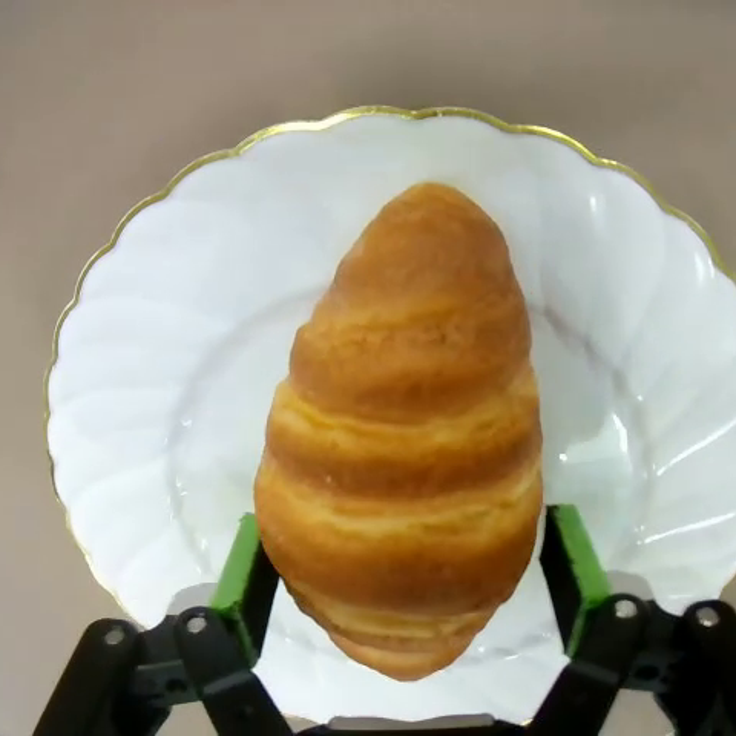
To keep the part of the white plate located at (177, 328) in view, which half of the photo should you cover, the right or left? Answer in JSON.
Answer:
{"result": "right"}
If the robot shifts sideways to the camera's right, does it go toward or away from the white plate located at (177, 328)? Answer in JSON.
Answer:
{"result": "away from"}
